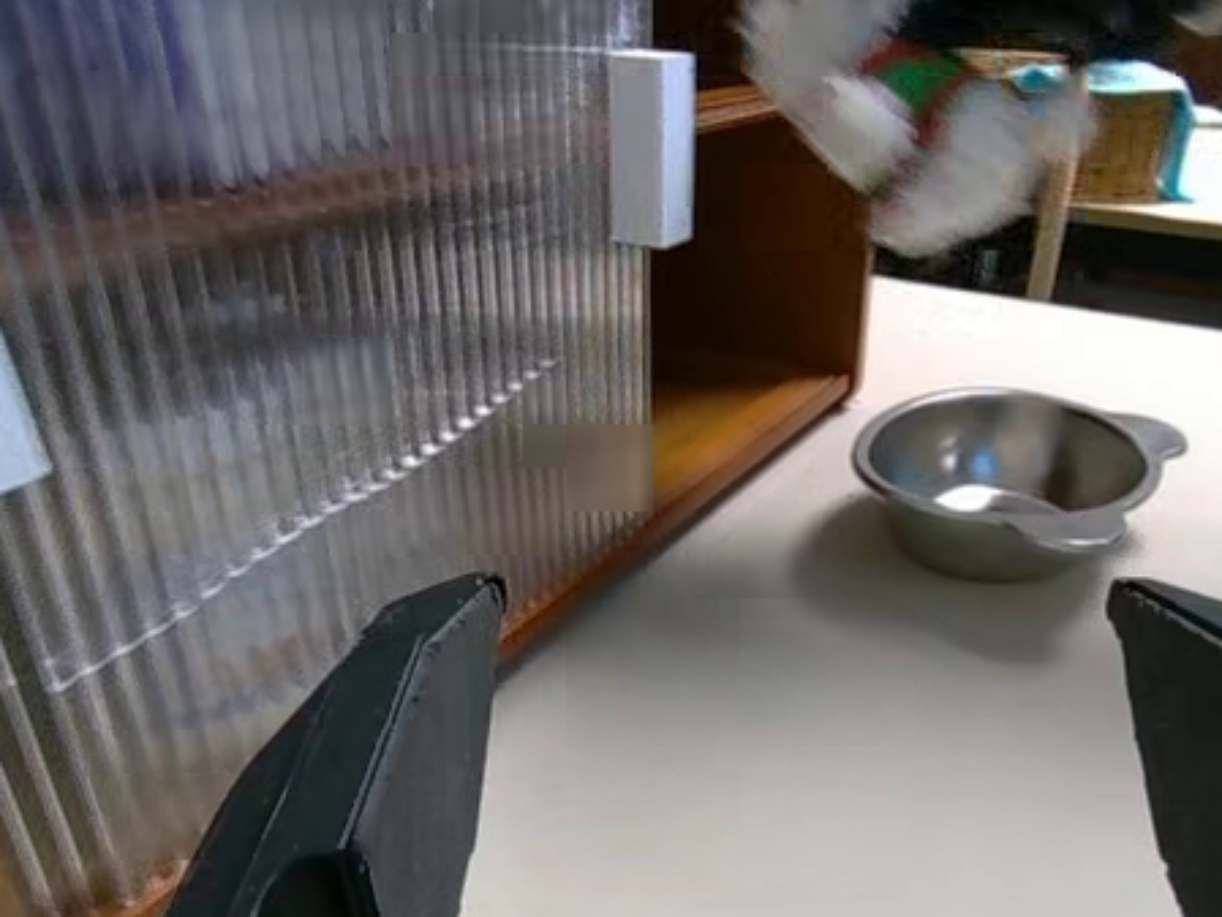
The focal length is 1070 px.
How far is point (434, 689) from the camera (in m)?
0.085
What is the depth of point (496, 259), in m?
0.314
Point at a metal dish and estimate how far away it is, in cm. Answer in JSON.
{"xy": [1002, 485], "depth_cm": 49.2}
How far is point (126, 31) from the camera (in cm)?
20.6
